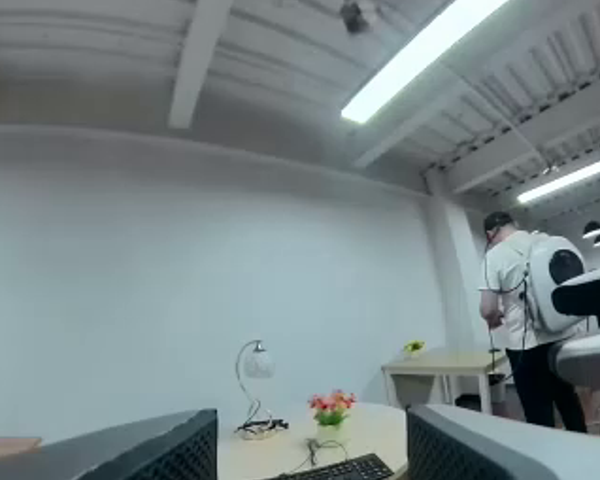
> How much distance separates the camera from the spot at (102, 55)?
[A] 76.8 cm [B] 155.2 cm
B
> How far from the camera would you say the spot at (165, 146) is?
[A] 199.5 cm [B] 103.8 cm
A
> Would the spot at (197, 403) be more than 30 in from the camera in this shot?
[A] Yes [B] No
A
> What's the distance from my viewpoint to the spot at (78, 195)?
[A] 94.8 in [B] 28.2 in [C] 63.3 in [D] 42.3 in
C
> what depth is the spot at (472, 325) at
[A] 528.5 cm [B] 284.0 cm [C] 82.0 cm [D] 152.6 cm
B
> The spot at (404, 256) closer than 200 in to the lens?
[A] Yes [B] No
A
